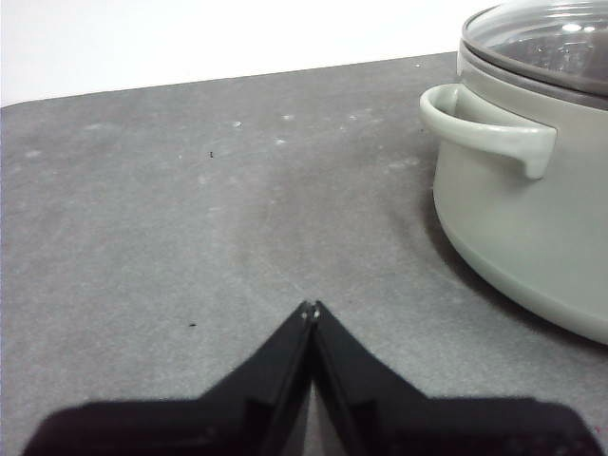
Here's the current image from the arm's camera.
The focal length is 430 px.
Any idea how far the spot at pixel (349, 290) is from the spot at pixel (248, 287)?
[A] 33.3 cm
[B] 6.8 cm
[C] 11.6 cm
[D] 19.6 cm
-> [B] 6.8 cm
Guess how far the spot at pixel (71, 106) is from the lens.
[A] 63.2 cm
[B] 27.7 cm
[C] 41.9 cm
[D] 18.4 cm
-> [A] 63.2 cm
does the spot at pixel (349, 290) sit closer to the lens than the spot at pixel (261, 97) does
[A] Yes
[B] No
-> [A] Yes
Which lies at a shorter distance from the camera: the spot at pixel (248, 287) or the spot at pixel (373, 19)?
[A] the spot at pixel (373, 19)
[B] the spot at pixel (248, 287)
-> [B] the spot at pixel (248, 287)
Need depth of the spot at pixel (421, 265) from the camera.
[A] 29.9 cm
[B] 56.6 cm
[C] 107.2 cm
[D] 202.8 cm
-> [A] 29.9 cm
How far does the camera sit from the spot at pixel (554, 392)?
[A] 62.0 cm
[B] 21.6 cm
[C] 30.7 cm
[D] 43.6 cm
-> [B] 21.6 cm
